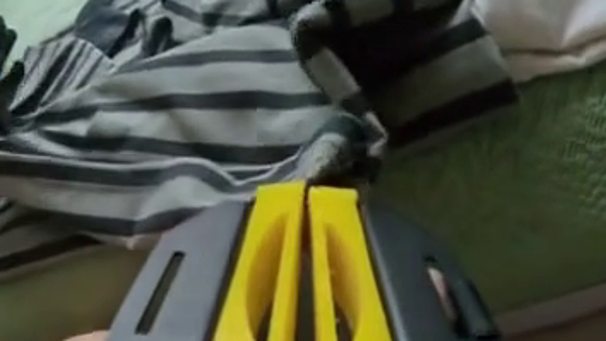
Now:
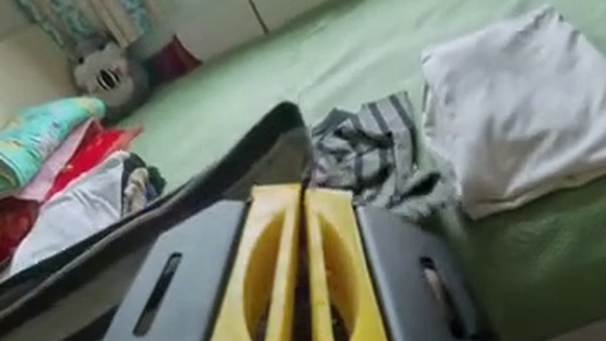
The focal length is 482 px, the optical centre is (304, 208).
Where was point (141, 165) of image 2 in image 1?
out of view
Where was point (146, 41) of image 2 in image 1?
out of view
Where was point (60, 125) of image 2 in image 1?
out of view
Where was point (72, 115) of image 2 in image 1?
out of view
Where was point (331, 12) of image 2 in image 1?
out of view
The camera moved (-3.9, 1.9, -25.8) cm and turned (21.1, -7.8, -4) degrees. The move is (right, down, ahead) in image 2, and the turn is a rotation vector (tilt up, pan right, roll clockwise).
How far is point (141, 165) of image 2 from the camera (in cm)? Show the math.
Same point in image 1: out of view, so can't triangulate
Depth by eye ≈ 97.9 cm
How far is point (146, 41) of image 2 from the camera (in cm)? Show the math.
Same point in image 1: out of view, so can't triangulate
Depth by eye ≈ 190.4 cm
